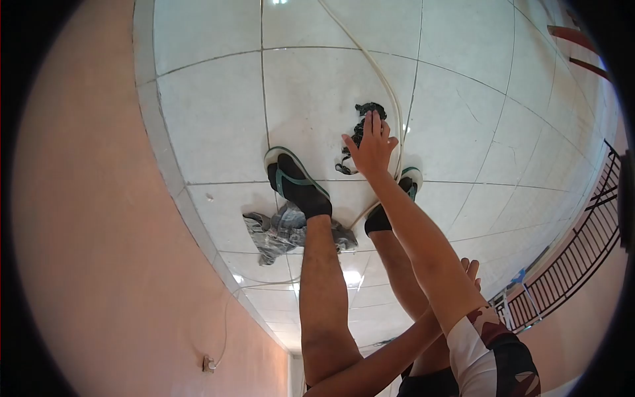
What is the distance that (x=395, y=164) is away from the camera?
2.000 ft

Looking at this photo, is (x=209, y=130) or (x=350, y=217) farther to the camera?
(x=350, y=217)

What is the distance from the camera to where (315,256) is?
19.21 inches

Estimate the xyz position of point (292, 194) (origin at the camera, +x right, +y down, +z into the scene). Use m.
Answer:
(-0.092, -0.020, 0.605)

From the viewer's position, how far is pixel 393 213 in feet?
1.233

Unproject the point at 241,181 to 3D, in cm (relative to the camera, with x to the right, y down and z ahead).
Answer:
(-26.8, -6.7, 63.1)

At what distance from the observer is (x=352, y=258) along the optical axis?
37.92 inches

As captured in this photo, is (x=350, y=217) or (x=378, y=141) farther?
(x=350, y=217)

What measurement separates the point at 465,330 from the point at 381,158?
400 mm

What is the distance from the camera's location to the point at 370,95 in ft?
1.548

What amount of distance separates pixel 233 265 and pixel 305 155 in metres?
0.734

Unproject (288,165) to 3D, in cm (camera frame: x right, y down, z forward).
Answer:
(-9.7, -10.2, 56.3)

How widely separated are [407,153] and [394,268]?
35.3 cm

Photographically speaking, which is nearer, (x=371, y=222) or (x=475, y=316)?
(x=475, y=316)

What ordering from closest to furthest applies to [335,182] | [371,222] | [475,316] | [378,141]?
[475,316] → [378,141] → [335,182] → [371,222]

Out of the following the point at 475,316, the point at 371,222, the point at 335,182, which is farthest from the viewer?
the point at 371,222

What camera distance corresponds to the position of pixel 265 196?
0.679 meters

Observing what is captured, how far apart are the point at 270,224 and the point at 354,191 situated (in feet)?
1.059

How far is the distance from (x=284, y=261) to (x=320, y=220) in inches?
19.11

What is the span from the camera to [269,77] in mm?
430

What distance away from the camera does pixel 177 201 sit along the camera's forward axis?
58.1 centimetres

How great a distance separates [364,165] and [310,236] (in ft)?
0.763

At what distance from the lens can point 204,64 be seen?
14.77 inches
